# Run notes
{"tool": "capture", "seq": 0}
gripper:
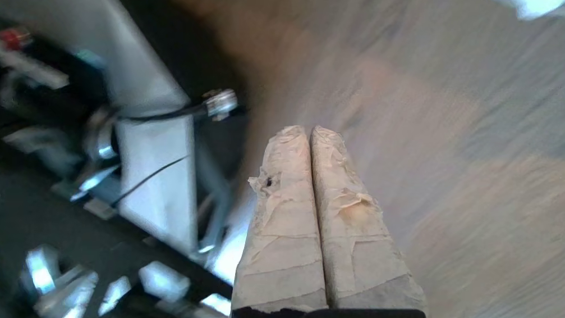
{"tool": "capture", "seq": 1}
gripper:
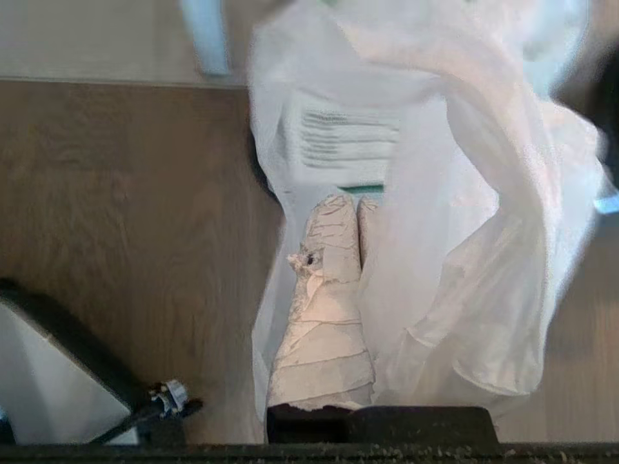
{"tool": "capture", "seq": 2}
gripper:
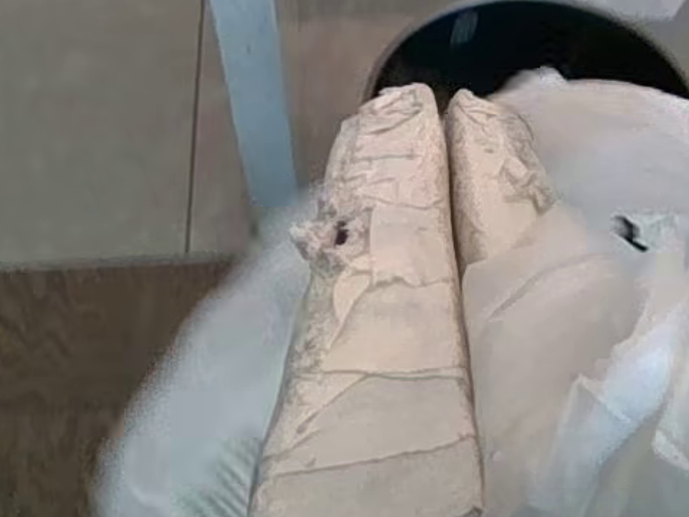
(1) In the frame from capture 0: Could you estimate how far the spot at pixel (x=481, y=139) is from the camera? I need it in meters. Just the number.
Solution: 0.565
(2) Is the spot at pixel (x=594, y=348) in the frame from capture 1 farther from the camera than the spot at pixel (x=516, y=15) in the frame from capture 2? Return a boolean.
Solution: true
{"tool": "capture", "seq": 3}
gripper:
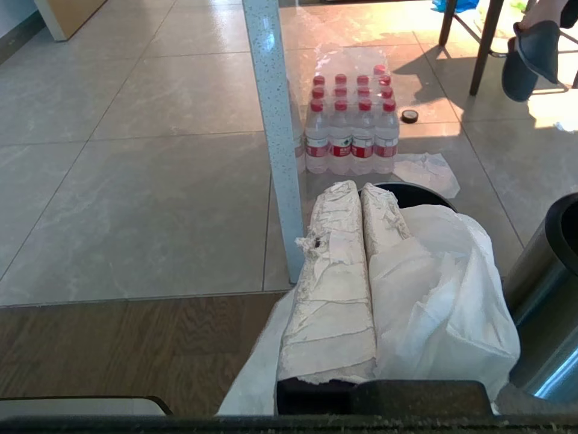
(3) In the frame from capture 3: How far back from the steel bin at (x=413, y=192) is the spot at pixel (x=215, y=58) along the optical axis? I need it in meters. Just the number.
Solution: 1.090
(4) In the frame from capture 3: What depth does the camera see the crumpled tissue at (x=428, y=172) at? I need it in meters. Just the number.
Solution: 1.100
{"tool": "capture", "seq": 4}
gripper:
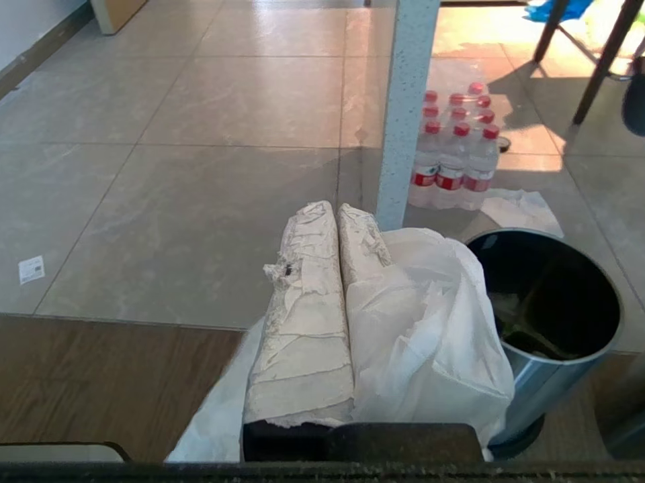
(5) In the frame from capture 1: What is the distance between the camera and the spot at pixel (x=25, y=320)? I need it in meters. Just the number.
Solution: 0.362
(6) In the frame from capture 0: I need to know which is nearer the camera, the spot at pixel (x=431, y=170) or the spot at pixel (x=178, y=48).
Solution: spot at pixel (x=178, y=48)
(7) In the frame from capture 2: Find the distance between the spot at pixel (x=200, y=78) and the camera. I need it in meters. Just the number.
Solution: 0.943
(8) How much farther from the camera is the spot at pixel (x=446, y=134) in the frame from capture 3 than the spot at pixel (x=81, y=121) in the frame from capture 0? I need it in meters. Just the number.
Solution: 0.691
